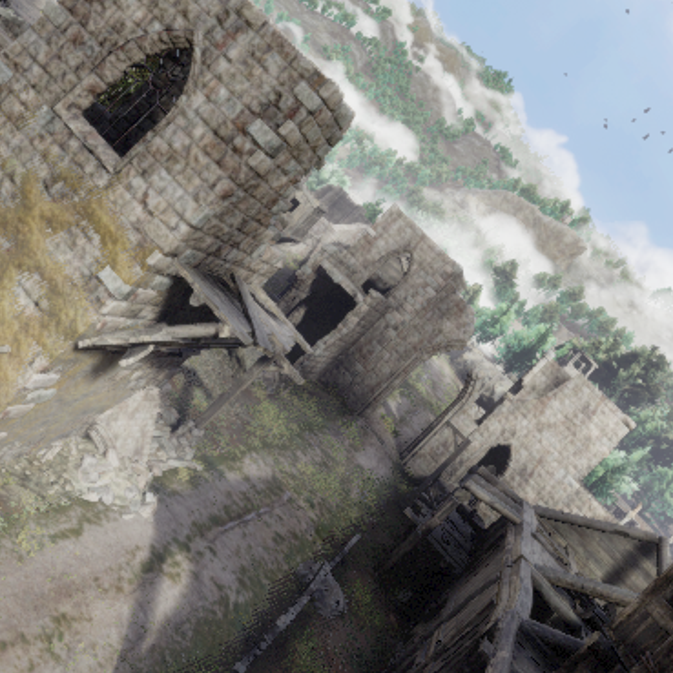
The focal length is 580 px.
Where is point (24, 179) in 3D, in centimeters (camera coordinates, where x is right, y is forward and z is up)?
(-642, 1270, 336)

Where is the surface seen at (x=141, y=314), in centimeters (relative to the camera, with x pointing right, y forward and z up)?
(-425, 1364, 59)

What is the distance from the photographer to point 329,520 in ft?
78.2

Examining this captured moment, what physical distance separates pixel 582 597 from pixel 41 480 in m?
15.8

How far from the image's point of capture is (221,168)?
1184 centimetres

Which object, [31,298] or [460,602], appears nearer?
[31,298]

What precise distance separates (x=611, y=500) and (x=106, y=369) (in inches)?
1814

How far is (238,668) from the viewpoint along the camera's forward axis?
15.1m

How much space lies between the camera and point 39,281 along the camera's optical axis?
1255cm

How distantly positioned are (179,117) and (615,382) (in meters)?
70.2

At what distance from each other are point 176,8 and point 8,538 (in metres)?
11.5

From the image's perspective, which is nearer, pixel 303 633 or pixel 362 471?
pixel 303 633

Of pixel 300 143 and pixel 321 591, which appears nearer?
pixel 300 143

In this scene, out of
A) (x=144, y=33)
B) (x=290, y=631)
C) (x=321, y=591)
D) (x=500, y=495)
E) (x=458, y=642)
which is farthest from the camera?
(x=500, y=495)

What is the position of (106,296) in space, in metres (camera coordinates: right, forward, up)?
(-4.50, 12.26, 0.89)

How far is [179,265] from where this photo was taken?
12688 millimetres

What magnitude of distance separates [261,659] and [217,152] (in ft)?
41.1

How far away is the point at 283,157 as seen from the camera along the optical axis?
12321 millimetres

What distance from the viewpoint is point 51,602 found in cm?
1297

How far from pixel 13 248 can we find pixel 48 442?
528 centimetres

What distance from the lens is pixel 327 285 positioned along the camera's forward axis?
34142 mm

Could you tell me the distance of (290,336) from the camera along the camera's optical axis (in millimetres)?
16252

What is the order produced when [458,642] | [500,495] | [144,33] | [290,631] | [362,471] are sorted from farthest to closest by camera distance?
1. [362,471]
2. [500,495]
3. [290,631]
4. [458,642]
5. [144,33]
